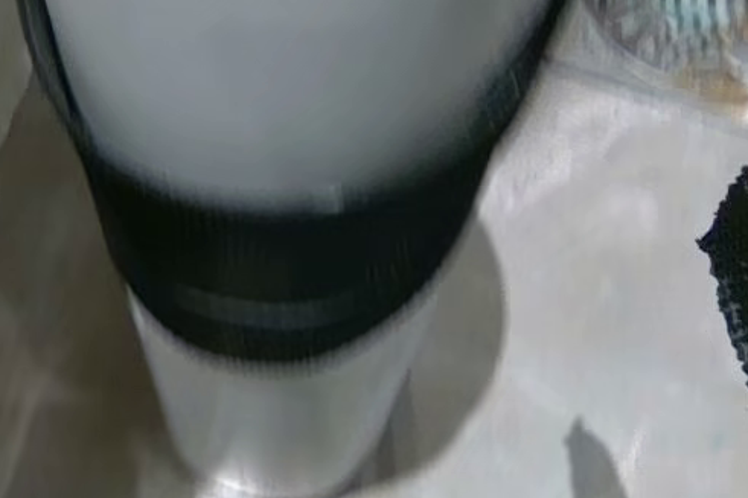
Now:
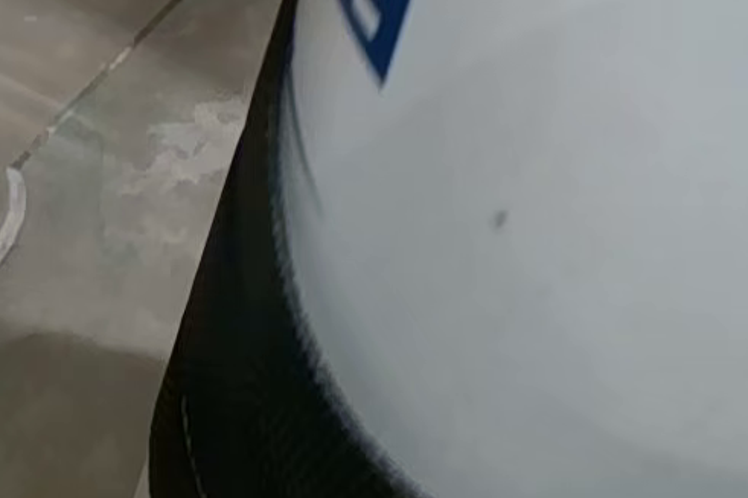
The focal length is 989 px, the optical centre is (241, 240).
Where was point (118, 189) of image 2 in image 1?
out of view
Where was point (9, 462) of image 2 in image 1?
[78, 205]
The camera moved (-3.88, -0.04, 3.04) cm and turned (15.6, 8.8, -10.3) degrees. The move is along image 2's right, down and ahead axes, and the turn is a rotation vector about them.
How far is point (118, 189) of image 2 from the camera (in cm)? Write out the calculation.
Same point in image 1: out of view, so can't triangulate
Depth by eye ≈ 31.3 cm
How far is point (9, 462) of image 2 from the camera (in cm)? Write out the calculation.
Same point in image 1: (78, 205)
Lens distortion: small
With the camera's turn undone = (78, 205) rotated by (-15.6, -8.8, 10.3) degrees = (-105, 436)
Shift in x = -105 - 9 = -114 px
Pixels from centre = -105 - 241 = -346 px
Depth = (focal length · move right - pixels from centre · move ahead) / shift = (989 · (-3.88) - (-346) · 3.04) / (-114) = (-3837.32 - (-1051.84)) / (-114) = -2785.48 / (-114) = 24.4 cm
